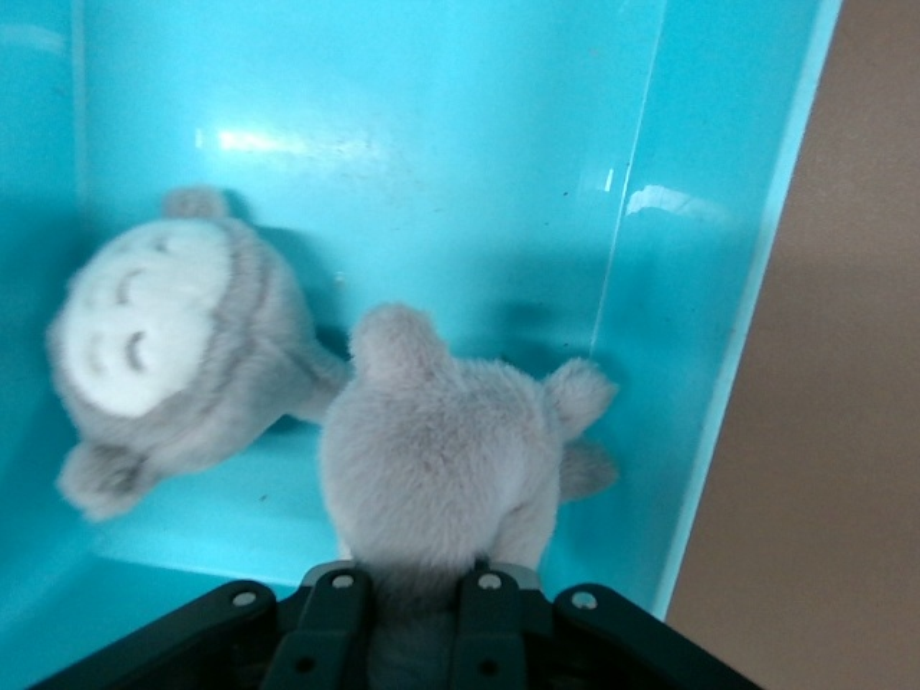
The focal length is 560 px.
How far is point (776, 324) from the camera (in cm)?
23.6
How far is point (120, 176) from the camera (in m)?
0.22
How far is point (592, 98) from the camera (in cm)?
21.5
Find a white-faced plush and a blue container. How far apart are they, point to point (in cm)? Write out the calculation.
White-faced plush: pixel (183, 345), depth ≈ 16.4 cm
Blue container: pixel (551, 173), depth ≈ 22.1 cm
Offset in the image plane ≈ 13.7 cm
Depth offset = 22.1 − 16.4 = 5.7 cm
Total distance = √(offset in the image plane² + depth offset²) = √(13.7² + 5.7²) = 14.8 cm
